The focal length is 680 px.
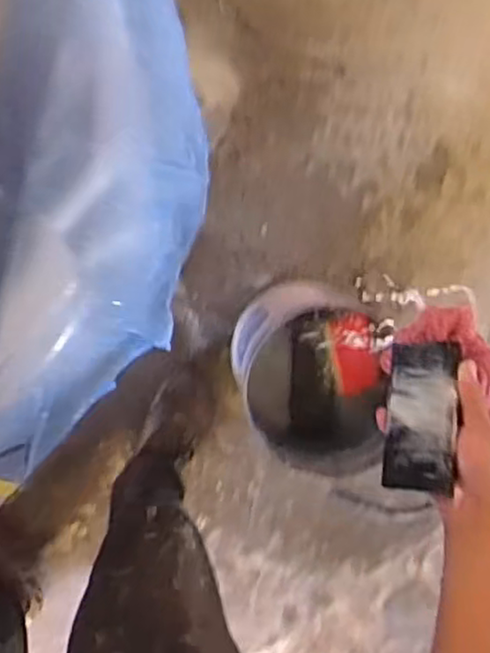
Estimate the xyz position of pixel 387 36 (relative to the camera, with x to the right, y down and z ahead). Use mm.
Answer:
(279, -571, 1332)

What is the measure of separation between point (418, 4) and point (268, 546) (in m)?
1.135

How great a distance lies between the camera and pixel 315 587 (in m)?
1.506

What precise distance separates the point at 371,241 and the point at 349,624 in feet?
2.682

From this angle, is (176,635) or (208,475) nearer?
(176,635)

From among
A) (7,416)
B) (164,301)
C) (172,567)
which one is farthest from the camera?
(172,567)

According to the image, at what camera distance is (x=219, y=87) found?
130.9 cm

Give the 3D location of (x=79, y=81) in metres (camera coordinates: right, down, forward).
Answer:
(-0.132, -0.197, 0.526)

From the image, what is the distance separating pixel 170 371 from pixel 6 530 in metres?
0.455

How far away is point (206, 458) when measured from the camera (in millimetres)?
1426

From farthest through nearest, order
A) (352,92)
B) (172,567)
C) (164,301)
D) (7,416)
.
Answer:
(352,92) > (172,567) > (164,301) > (7,416)

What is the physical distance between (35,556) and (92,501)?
6.05 inches

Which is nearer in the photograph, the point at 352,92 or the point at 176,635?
the point at 176,635

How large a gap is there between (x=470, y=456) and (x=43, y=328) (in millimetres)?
393

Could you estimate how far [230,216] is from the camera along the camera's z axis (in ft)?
4.467

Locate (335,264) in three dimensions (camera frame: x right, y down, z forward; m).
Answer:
(0.177, -0.124, 1.365)

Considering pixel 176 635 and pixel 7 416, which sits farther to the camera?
pixel 176 635

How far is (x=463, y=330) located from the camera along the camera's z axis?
0.690 meters

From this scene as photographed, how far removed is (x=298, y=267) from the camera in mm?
1377

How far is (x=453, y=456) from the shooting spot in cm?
65.1

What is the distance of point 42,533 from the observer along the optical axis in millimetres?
1389

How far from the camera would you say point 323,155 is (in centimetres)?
135.5

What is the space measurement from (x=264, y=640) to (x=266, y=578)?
0.137 meters
